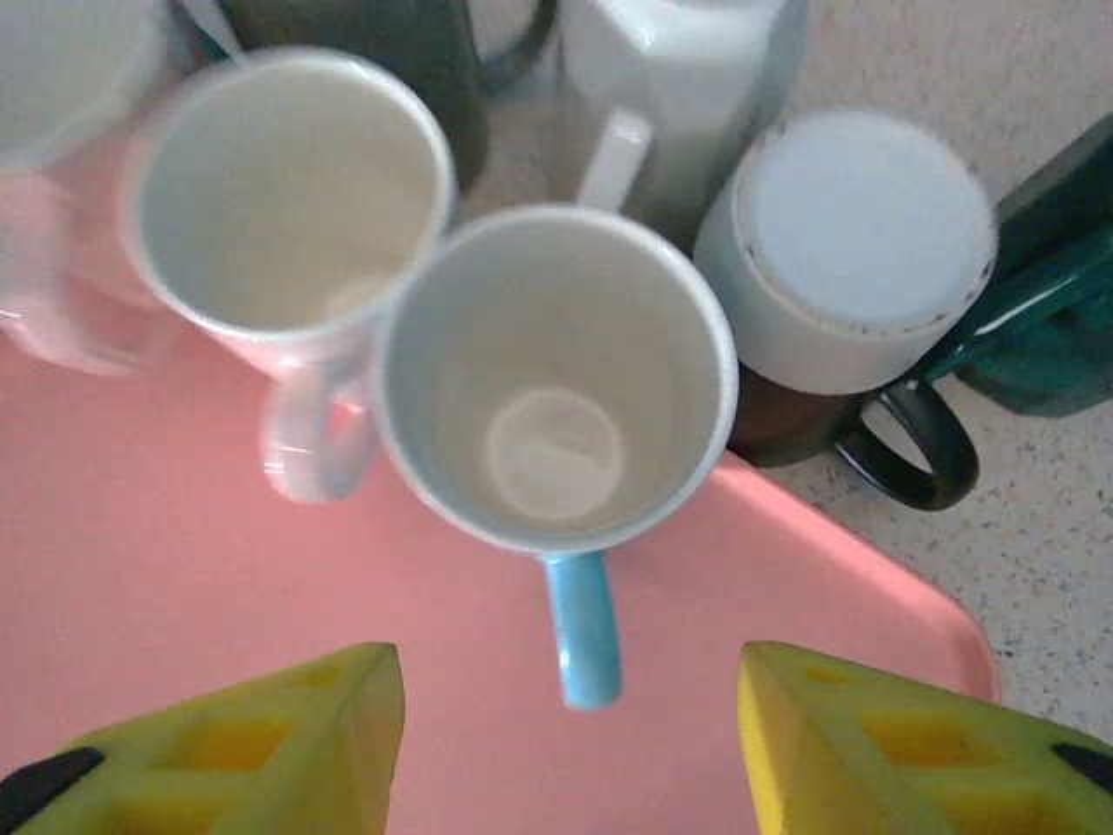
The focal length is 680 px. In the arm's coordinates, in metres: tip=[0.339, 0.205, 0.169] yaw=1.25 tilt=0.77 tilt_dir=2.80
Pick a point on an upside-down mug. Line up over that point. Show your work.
Upside-down mug: pixel (861, 244)
Where the gripper would land: (563, 664)
Error right in the picture ~ 0.075 m
Error up in the picture ~ 0.098 m
Picture right, in the arm's axes = (cos(yaw), sin(yaw)) = (cos(1.25), sin(1.25)) = (0.315, 0.949)
Picture up, in the arm's axes = (-sin(yaw), cos(yaw)) = (-0.949, 0.315)
Move = error right * picture right + error up * picture up = 0.075 * (0.315, 0.949) + 0.098 * (-0.949, 0.315) = (-0.069, 0.102) m
Goal = tip + move = (0.339, 0.205) + (-0.069, 0.102) = (0.270, 0.307) m
Distance to move = sqrt((-0.069)**2 + 0.102**2) = 0.123 m
Lined up already (within 0.02 m)? 0.123 >= 0.02, so no
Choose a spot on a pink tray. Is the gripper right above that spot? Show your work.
Pink tray: pixel (211, 609)
Where the gripper would land: (563, 664)
Error right in the picture ~ -0.123 m
Error up in the picture ~ 0.016 m
Picture right, in the arm's axes = (cos(yaw), sin(yaw)) = (cos(1.25), sin(1.25)) = (0.315, 0.949)
Picture up, in the arm's axes = (-sin(yaw), cos(yaw)) = (-0.949, 0.315)
Move = error right * picture right + error up * picture up = -0.123 * (0.315, 0.949) + 0.016 * (-0.949, 0.315) = (-0.054, -0.112) m
Goal = tip + move = (0.339, 0.205) + (-0.054, -0.112) = (0.285, 0.093) m
Distance to move = sqrt((-0.054)**2 + (-0.112)**2) = 0.124 m
Lined up (within 0.02 m)? 0.124 >= 0.02, so no
